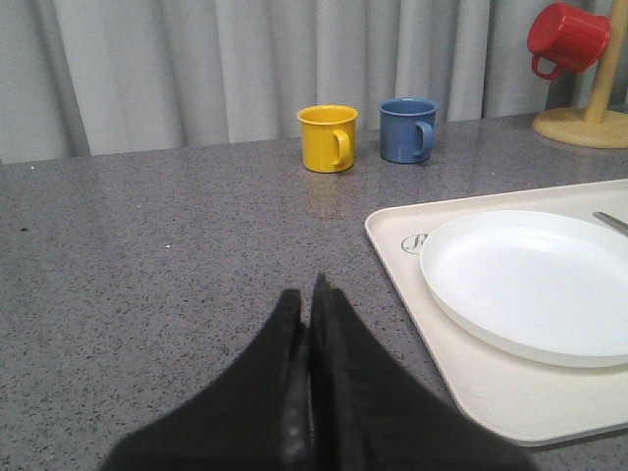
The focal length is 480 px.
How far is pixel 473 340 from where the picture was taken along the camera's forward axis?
13.27 inches

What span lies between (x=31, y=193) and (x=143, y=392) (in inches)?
15.81

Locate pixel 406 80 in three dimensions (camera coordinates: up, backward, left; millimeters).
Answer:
(197, -716, -136)

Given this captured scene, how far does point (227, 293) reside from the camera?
399 millimetres

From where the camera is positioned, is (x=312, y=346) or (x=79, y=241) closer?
(x=312, y=346)

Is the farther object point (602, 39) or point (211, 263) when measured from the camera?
point (602, 39)

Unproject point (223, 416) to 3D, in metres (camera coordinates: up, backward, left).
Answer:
(-0.027, -0.065, 0.012)

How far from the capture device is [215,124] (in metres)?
0.73

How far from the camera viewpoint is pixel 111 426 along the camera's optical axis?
29.0cm

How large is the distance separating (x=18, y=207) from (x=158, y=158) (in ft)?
0.62

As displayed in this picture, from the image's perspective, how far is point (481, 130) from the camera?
0.73 m

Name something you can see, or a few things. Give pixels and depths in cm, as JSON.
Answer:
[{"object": "tray", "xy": [412, 265], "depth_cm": 42.2}]

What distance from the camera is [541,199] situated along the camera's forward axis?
1.687ft

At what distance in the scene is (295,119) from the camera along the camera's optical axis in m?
0.75

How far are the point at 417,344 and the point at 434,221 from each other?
17.9cm

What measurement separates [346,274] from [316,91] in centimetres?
38.4

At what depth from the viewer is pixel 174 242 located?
1.565ft

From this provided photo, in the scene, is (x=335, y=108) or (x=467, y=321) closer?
(x=467, y=321)
